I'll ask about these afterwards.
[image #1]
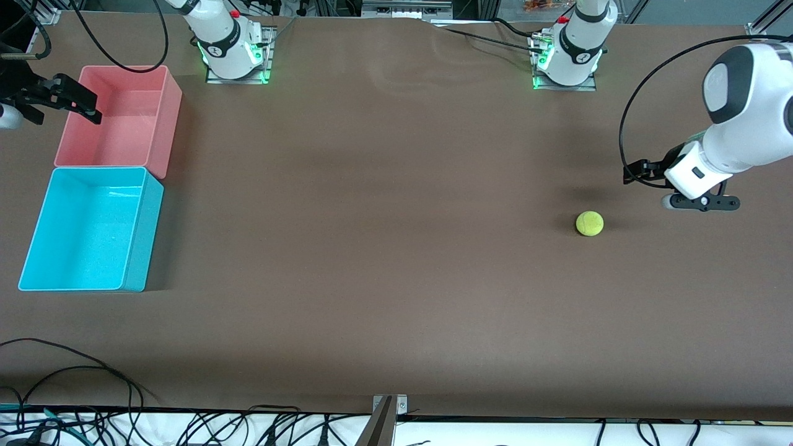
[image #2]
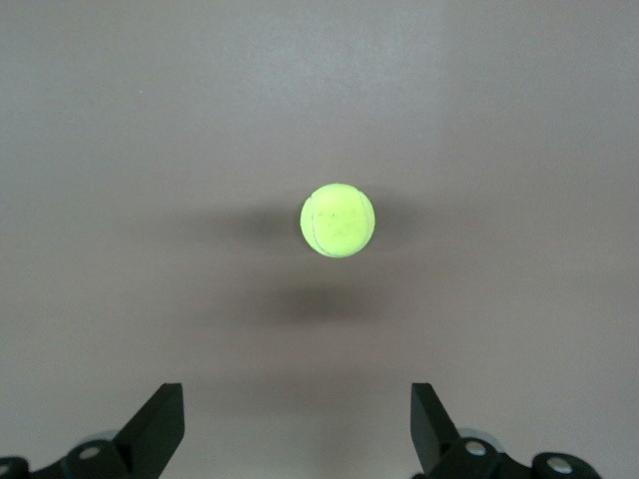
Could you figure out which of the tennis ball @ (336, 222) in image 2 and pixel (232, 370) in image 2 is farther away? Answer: Pixel (232, 370) in image 2
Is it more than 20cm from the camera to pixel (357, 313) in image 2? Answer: Yes
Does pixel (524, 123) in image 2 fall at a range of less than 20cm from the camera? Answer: No
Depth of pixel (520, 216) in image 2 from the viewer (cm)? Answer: 37.4cm
